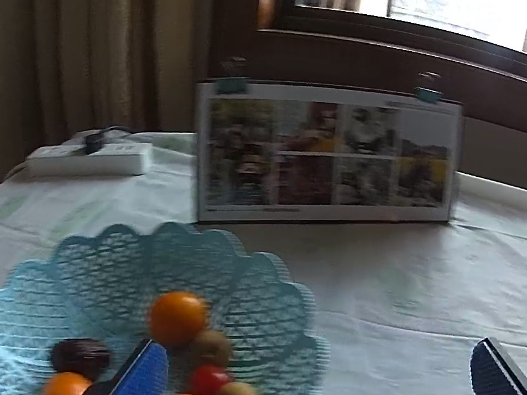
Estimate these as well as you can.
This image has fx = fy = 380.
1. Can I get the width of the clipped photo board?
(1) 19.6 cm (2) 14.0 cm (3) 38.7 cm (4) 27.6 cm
2
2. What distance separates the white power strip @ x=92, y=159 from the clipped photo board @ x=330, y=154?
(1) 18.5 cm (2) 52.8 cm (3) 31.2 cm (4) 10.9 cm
3
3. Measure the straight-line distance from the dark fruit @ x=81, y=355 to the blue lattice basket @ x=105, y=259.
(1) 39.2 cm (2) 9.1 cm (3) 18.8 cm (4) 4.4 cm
2
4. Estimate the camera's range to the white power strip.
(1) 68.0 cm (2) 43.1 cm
2
